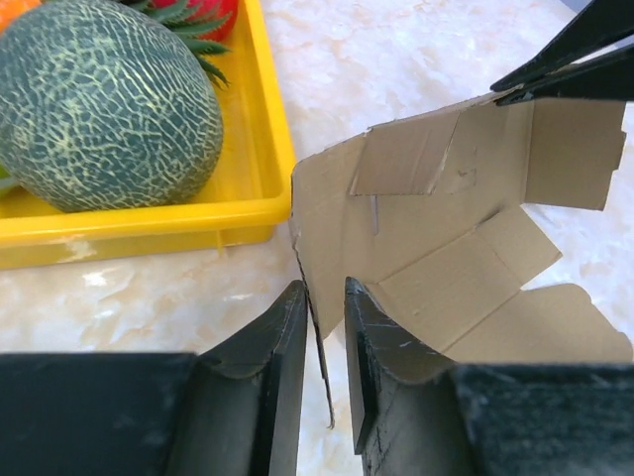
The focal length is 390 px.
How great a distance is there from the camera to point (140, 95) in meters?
0.177

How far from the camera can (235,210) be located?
21.2cm

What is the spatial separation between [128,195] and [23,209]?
0.361 feet

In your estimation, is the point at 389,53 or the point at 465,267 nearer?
the point at 465,267

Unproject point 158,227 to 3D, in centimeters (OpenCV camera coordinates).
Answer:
(-8.6, -0.6, 20.3)

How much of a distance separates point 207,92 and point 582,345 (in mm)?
302

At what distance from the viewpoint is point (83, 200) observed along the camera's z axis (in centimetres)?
19.2

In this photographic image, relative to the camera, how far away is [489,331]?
0.869ft

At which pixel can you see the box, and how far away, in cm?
(446, 228), 28.3 cm

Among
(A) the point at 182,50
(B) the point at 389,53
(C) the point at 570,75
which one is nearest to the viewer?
(C) the point at 570,75

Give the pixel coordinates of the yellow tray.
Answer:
[258, 119]

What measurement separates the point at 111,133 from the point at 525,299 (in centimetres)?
28.6

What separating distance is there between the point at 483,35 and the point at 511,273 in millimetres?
326

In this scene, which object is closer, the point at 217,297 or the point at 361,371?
the point at 361,371

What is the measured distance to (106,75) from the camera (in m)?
0.169

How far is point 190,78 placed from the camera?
0.666 ft

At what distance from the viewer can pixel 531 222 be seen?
0.325 m

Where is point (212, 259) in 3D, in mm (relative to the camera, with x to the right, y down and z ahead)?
(-74, 14, 262)

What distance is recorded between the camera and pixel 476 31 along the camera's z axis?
468 mm
